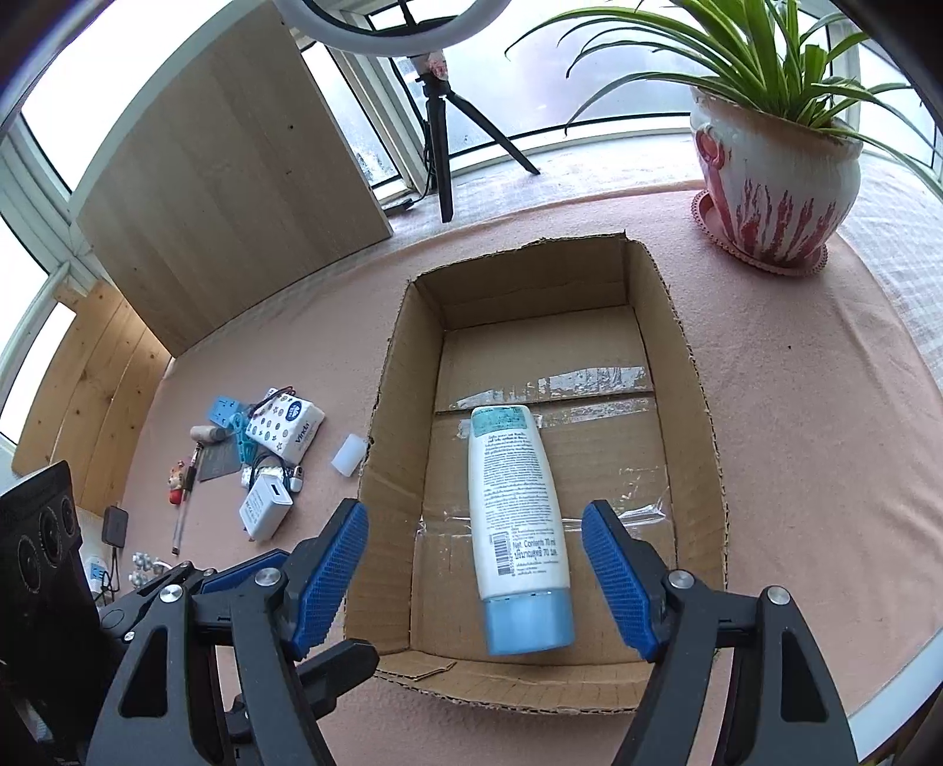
The white lotion tube is approximately 46 mm in width.
The distance between the lens and the white lotion tube is 162 mm.
